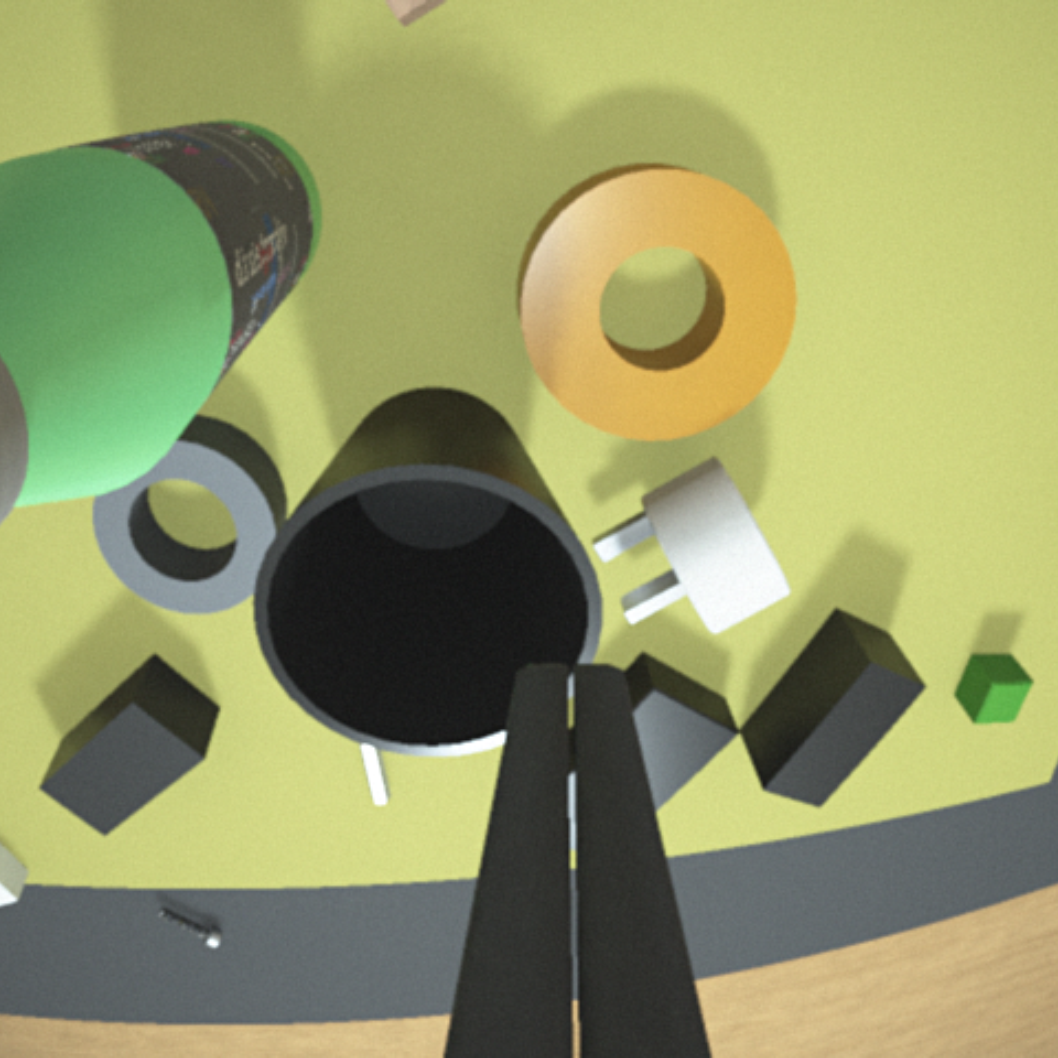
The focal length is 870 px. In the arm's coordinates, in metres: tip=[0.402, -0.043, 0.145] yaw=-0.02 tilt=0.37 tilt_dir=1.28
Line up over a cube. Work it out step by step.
Cube: at (992, 688)
Where the gripper would land: (539, 508)
Gap right in the image ~ 0.165 m
Gap up in the image ~ -0.112 m
Image right, in the arm's axes = (cos(yaw), sin(yaw)) = (cos(-0.02), sin(-0.02)) = (1.000, -0.020)
Image up, in the arm's axes = (-sin(yaw), cos(yaw)) = (0.020, 1.000)
Move = gap right * image right + gap up * image up = 0.165 * (1.000, -0.020) + (-0.112) * (0.020, 1.000) = (0.163, -0.115) m
Goal = tip + move = (0.402, -0.043) + (0.163, -0.115) = (0.565, -0.158) m
Distance to move = sqrt(0.163**2 + (-0.115)**2) = 0.199 m
Already lined up (within 0.02 m)? 0.199 >= 0.02, so no
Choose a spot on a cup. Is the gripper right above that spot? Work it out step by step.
Cup: at (424, 580)
Where the gripper would land: (539, 508)
Gap right in the image ~ -0.028 m
Gap up in the image ~ -0.050 m
Image right, in the arm's axes = (cos(yaw), sin(yaw)) = (cos(-0.02), sin(-0.02)) = (1.000, -0.020)
Image up, in the arm's axes = (-sin(yaw), cos(yaw)) = (0.020, 1.000)
Move = gap right * image right + gap up * image up = -0.028 * (1.000, -0.020) + (-0.050) * (0.020, 1.000) = (-0.029, -0.049) m
Goal = tip + move = (0.402, -0.043) + (-0.029, -0.049) = (0.373, -0.092) m
Distance to move = sqrt((-0.029)**2 + (-0.049)**2) = 0.057 m
Lined up (within 0.02 m)? 0.057 >= 0.02, so no
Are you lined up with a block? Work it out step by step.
Block: at (829, 710)
Where the gripper would land: (539, 508)
Gap right in the image ~ 0.093 m
Gap up in the image ~ -0.101 m
Image right, in the arm's axes = (cos(yaw), sin(yaw)) = (cos(-0.02), sin(-0.02)) = (1.000, -0.020)
Image up, in the arm's axes = (-sin(yaw), cos(yaw)) = (0.020, 1.000)
Move = gap right * image right + gap up * image up = 0.093 * (1.000, -0.020) + (-0.101) * (0.020, 1.000) = (0.091, -0.103) m
Goal = tip + move = (0.402, -0.043) + (0.091, -0.103) = (0.493, -0.146) m
Distance to move = sqrt(0.091**2 + (-0.103)**2) = 0.137 m
Lined up (within 0.02 m)? 0.137 >= 0.02, so no
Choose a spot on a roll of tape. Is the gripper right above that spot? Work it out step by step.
Roll of tape: at (688, 364)
Where the gripper would land: (539, 508)
Gap right in the image ~ 0.043 m
Gap up in the image ~ 0.009 m
Image right, in the arm's axes = (cos(yaw), sin(yaw)) = (cos(-0.02), sin(-0.02)) = (1.000, -0.020)
Image up, in the arm's axes = (-sin(yaw), cos(yaw)) = (0.020, 1.000)
Move = gap right * image right + gap up * image up = 0.043 * (1.000, -0.020) + 0.009 * (0.020, 1.000) = (0.043, 0.008) m
Goal = tip + move = (0.402, -0.043) + (0.043, 0.008) = (0.445, -0.035) m
Distance to move = sqrt(0.043**2 + 0.008**2) = 0.044 m
Lined up (within 0.02 m)? 0.044 >= 0.02, so no
